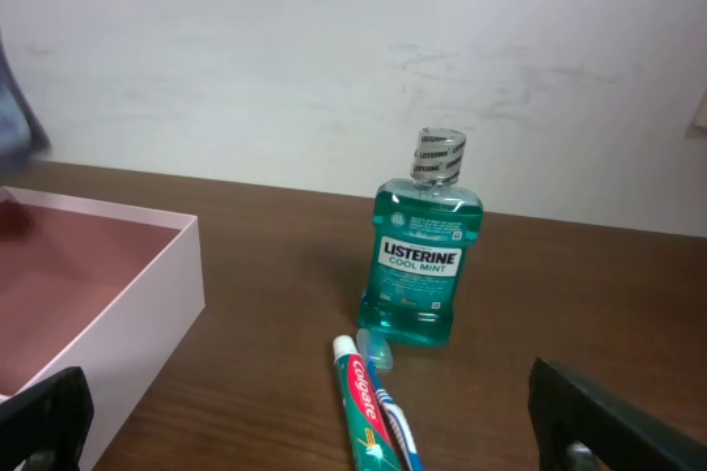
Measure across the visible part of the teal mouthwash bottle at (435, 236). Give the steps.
Actual span ≈ 6.9 cm
Edge pixels: (376, 227), (471, 243)
Span in pixels = √((471 − 376)² + (243 − 227)²) = 96 px
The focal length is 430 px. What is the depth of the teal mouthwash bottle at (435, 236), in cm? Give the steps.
Depth = focal length × actual span / span in pixels = 430 × 6.9 / 96 = 30.9 cm
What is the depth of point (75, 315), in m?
0.372
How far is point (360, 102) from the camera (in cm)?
56.6
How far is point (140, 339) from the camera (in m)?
0.278
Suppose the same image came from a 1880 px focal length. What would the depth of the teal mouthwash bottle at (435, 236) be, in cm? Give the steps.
Depth = focal length × actual span / span in pixels = 1880 × 6.9 / 96 = 135.1 cm
